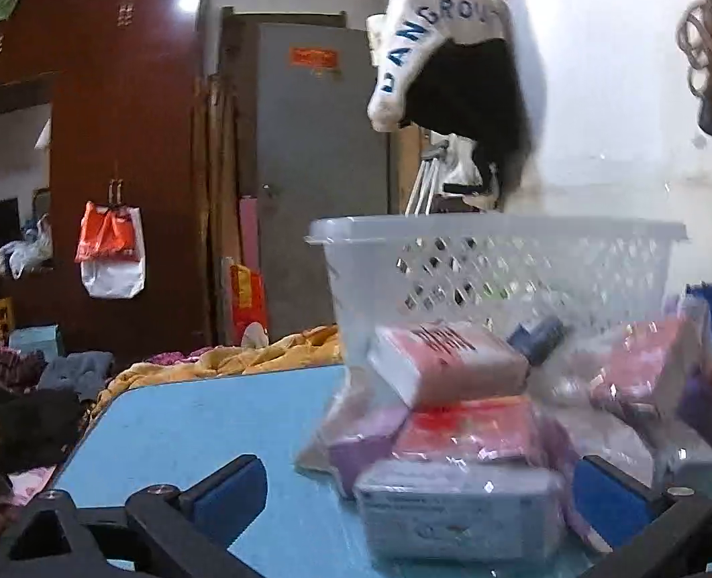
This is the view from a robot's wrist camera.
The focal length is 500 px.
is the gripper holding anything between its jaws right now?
No, the jaws are open and not gripping anything.
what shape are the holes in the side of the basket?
They're diamond-shaped.
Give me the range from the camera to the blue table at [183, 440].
0.31 metres
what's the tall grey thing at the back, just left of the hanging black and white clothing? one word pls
Door
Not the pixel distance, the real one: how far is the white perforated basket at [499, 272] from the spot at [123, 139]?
2.36 metres
